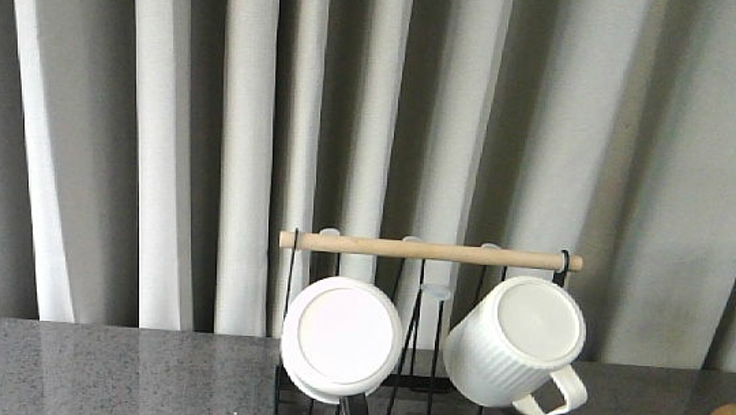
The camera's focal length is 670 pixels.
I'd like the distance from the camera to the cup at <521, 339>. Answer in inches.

It's roughly 19 inches from the lens.

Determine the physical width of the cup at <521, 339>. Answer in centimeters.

Approximately 10 centimeters.

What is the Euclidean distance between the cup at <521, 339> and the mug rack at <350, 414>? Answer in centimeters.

Around 13 centimeters, point to point.

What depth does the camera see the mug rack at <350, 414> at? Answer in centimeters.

Close to 48 centimeters.

